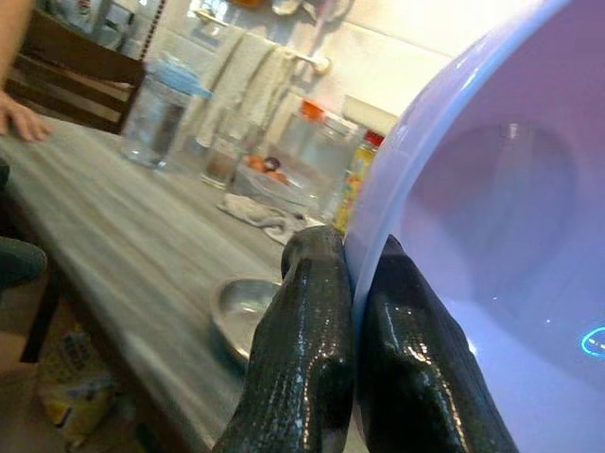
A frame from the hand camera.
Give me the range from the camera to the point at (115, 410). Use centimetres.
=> 101.8 cm
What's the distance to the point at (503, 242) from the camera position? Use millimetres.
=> 135 mm
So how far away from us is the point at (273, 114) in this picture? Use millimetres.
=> 1095 mm
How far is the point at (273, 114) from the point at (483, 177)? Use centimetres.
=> 102.1 cm
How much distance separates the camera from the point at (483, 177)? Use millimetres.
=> 125 mm
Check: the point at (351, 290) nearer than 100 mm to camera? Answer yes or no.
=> yes
